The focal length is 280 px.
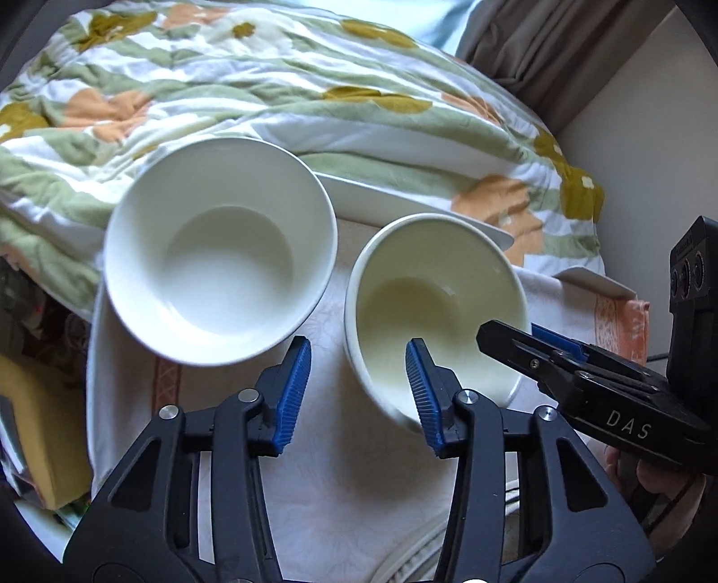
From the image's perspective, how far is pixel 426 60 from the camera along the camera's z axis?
61.3 centimetres

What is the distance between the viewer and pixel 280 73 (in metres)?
0.446

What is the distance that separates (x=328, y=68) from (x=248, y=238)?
0.571 m

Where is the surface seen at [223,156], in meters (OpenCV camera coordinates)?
(-0.070, -0.061, 0.120)

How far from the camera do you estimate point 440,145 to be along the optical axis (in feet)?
1.474

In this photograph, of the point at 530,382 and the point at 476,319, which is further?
the point at 530,382

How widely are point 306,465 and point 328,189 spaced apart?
0.538ft

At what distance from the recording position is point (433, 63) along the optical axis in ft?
2.026

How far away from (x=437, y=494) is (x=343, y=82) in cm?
68.2

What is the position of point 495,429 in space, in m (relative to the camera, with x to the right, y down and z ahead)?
(0.037, 0.043, 0.061)

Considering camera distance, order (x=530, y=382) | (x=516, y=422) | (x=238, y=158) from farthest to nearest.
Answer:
1. (x=530, y=382)
2. (x=238, y=158)
3. (x=516, y=422)

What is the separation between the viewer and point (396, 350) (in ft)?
0.538

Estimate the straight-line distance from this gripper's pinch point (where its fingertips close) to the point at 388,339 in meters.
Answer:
0.038

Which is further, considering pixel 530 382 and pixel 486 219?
pixel 486 219

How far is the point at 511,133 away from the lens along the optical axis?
2.229 feet

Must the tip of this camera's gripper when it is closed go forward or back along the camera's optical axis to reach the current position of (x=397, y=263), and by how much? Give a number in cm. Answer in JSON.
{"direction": "forward", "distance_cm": 2.6}

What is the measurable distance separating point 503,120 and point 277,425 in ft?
3.054

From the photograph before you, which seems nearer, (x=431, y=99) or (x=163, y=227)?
(x=163, y=227)

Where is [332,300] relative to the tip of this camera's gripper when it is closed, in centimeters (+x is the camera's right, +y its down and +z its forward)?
(-1.6, -2.0, 3.6)

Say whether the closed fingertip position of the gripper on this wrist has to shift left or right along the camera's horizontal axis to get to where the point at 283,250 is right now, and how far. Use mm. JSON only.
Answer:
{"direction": "left", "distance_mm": 44}

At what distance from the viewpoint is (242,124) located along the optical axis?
0.375 metres

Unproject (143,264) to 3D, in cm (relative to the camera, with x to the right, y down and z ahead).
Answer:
(-11.3, -0.6, 11.2)

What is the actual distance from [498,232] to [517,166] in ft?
1.664

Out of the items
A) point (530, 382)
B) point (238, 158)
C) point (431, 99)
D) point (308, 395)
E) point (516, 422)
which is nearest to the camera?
point (516, 422)

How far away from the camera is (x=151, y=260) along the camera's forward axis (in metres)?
0.120

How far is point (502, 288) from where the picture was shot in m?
0.150

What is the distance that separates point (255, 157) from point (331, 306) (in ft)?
0.313
